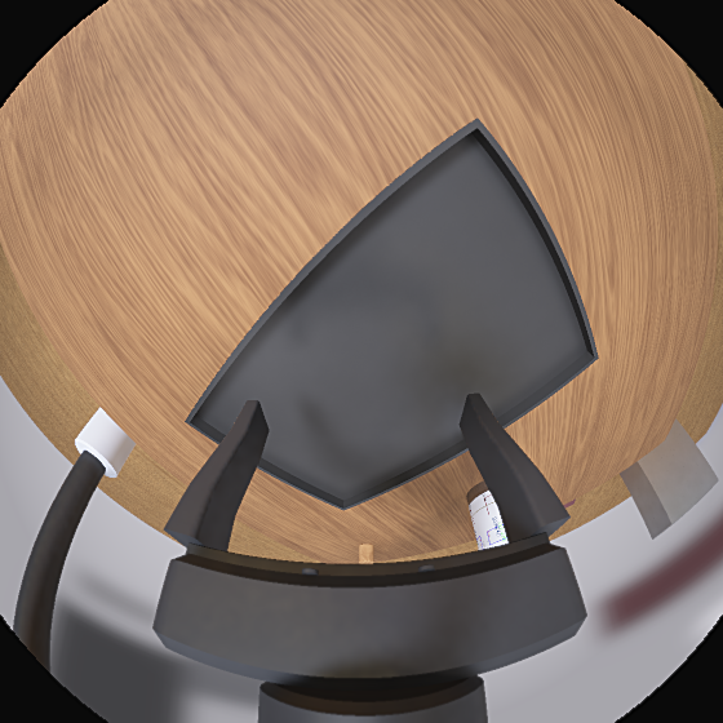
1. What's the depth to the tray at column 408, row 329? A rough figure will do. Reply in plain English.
From where the picture was taken, the tray at column 408, row 329 is about 16 centimetres away.
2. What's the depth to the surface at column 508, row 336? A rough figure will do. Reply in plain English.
From where the picture was taken, the surface at column 508, row 336 is about 16 centimetres away.
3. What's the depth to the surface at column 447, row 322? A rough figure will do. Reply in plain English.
From where the picture was taken, the surface at column 447, row 322 is about 16 centimetres away.
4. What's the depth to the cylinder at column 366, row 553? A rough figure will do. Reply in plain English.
From where the picture was taken, the cylinder at column 366, row 553 is about 36 centimetres away.
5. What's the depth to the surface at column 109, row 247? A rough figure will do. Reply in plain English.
From where the picture was taken, the surface at column 109, row 247 is about 13 centimetres away.
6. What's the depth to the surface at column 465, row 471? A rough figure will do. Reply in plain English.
From where the picture was taken, the surface at column 465, row 471 is about 25 centimetres away.
